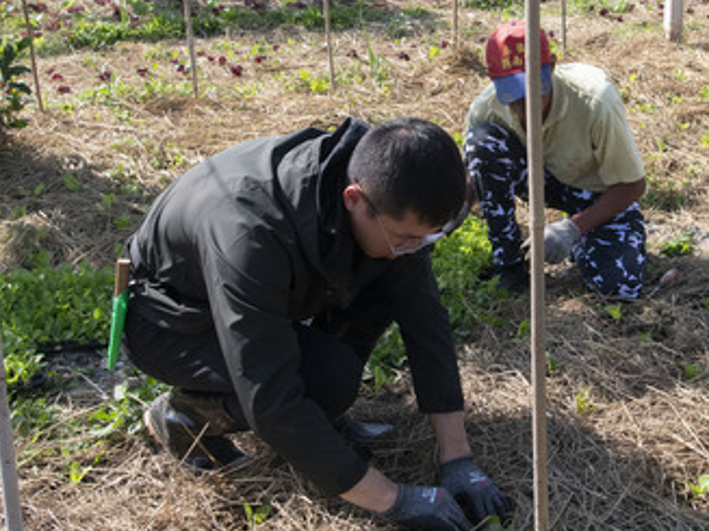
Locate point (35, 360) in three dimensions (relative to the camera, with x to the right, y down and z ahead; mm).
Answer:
(-982, 287, 3473)

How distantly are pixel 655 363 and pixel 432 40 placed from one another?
14.2 feet

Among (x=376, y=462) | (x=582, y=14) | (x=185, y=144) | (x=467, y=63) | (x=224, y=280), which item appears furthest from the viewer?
(x=582, y=14)

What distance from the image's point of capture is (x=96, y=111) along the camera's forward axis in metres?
5.84

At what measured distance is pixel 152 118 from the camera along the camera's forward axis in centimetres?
573

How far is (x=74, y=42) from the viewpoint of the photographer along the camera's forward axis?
7.34 m

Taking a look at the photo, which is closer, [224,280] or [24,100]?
[224,280]

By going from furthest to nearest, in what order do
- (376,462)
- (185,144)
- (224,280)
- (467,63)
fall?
(467,63)
(185,144)
(376,462)
(224,280)

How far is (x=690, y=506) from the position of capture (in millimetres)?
2665

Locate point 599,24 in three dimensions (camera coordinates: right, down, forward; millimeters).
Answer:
(1821, -1794, 7428)

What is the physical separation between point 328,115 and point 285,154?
10.3ft

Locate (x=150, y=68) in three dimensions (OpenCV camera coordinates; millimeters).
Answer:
(-1253, -1242, 6604)

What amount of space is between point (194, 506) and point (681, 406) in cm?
140

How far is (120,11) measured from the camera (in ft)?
26.2

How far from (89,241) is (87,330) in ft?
2.51

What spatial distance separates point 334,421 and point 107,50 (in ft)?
16.1

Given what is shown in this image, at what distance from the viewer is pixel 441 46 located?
6872mm

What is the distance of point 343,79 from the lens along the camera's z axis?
6.23 metres

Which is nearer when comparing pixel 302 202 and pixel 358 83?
pixel 302 202

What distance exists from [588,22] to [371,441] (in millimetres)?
5320

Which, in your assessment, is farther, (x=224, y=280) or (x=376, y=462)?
(x=376, y=462)

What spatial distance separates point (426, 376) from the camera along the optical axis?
9.14 feet

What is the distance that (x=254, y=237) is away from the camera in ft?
7.91
